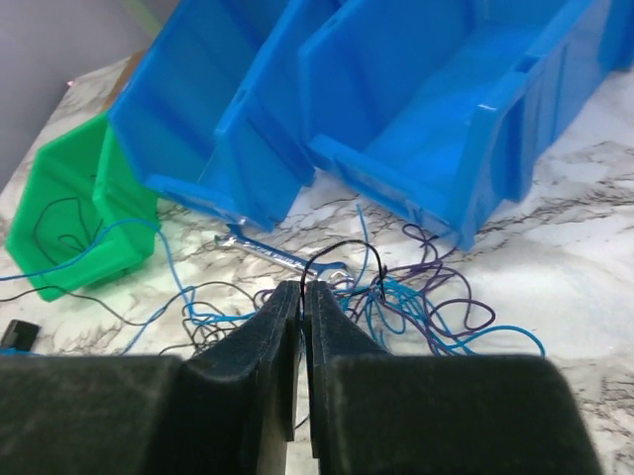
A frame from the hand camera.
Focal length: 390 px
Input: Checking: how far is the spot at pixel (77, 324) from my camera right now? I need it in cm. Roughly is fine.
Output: roughly 39 centimetres
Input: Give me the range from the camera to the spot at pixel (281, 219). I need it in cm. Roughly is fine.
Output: roughly 35 centimetres
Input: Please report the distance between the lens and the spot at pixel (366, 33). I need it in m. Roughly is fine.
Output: roughly 0.29 metres
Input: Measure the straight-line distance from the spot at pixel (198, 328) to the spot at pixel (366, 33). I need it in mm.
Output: roughly 269 millimetres
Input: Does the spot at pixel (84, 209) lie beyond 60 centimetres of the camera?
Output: no
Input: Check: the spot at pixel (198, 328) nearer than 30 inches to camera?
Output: yes
